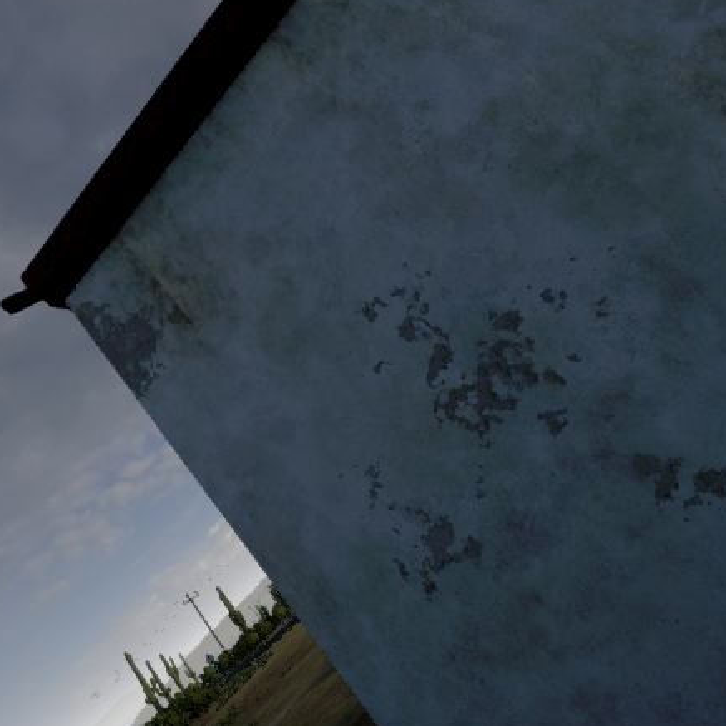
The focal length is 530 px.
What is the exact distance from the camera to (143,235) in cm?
259

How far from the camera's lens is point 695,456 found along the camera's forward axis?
1.94 metres

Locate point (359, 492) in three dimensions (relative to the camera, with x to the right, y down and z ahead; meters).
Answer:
(-0.02, 0.54, 2.26)

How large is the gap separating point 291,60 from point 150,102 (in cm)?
73

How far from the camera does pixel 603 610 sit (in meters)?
2.01

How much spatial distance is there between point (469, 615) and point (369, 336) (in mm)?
1159

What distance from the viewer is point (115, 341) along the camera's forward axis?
8.64 feet

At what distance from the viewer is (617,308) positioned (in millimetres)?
2004

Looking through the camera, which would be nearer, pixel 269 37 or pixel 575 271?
pixel 575 271

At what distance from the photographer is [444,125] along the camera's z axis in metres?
2.18

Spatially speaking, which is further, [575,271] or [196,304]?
[196,304]

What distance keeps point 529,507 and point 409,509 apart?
452 mm

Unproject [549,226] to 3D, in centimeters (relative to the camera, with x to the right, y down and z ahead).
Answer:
(69, -52, 207)

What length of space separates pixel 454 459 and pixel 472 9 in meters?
1.80

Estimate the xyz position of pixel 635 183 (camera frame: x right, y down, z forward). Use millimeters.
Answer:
(959, -645, 1992)

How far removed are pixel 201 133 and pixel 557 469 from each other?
7.13ft

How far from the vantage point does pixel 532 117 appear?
82.1 inches

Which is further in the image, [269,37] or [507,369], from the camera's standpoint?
[269,37]

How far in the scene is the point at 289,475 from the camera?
2.35 meters

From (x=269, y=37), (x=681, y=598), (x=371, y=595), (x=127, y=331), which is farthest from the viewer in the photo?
(x=127, y=331)

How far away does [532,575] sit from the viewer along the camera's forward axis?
6.80ft

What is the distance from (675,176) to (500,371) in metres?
0.89

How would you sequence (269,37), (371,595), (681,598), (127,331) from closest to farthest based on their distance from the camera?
(681,598) → (371,595) → (269,37) → (127,331)
